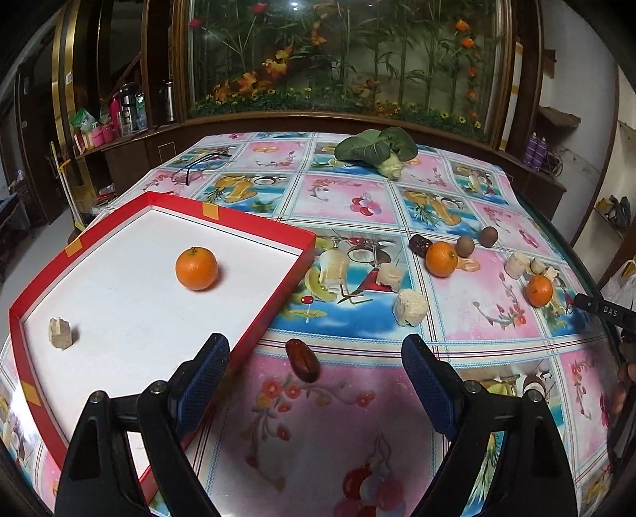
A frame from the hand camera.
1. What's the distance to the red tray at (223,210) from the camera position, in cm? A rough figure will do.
23 cm.
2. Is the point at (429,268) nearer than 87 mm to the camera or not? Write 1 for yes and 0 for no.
0
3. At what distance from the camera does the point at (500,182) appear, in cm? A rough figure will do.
Maybe 41 cm.
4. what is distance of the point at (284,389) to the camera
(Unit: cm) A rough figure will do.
13 cm, roughly.
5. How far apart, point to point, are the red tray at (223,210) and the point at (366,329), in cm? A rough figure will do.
Roughly 18 cm in a straight line.
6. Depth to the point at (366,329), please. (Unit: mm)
I'd say 169 mm.
